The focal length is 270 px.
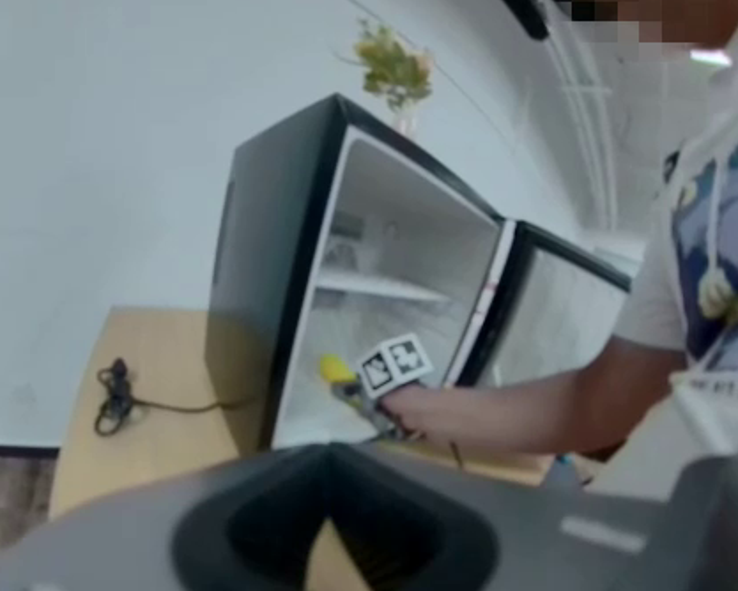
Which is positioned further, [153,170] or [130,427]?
[153,170]

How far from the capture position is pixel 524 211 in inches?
94.46

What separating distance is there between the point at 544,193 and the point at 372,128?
3.26 m

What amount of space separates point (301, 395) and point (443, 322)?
1.050 ft

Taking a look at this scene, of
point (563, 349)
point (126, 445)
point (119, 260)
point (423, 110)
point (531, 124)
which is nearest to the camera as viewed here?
point (126, 445)

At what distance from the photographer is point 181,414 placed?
1.208 ft

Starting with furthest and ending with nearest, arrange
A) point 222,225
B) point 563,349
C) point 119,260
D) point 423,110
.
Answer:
point 423,110 > point 119,260 > point 563,349 > point 222,225

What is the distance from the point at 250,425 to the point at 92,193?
2.748 ft

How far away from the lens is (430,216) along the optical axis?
512 millimetres

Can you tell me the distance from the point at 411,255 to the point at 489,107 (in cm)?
177.6

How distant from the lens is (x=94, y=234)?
541 mm

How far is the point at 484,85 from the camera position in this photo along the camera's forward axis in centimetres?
155.1

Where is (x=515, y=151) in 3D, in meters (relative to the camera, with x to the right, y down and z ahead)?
(1.259, -1.204, 2.032)

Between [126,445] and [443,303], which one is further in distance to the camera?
[443,303]

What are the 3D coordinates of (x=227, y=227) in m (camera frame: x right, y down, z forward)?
(-0.239, -0.121, 0.410)

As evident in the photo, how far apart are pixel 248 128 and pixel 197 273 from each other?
1.749ft

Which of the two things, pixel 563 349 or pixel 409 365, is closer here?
pixel 409 365

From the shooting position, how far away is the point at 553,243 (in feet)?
1.51

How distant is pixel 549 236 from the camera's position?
0.46 m

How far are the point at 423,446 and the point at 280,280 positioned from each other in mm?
487

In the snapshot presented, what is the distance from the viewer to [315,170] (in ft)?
0.71

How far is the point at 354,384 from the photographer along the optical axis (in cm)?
44.1

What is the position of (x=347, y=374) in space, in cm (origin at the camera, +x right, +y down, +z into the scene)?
(-4.1, 16.0, 52.5)
